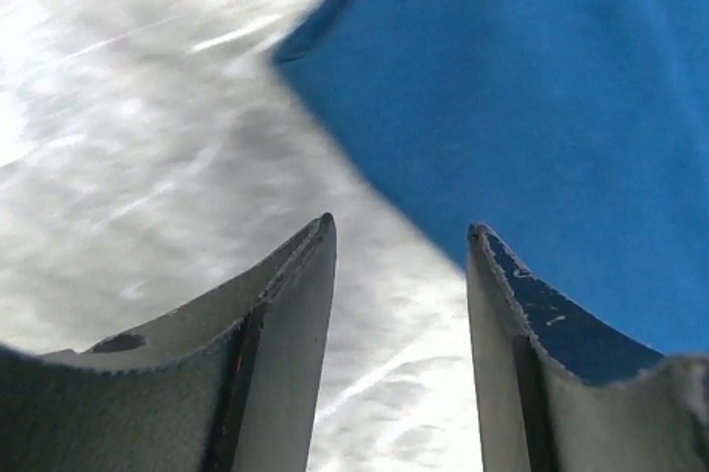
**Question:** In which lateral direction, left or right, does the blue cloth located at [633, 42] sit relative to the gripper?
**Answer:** For the blue cloth, it's right.

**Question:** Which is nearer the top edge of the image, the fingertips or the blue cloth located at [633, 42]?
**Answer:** The blue cloth located at [633, 42] is closer to the top edge than the fingertips.

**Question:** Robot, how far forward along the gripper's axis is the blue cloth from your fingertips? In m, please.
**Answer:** Roughly 0.10 m.

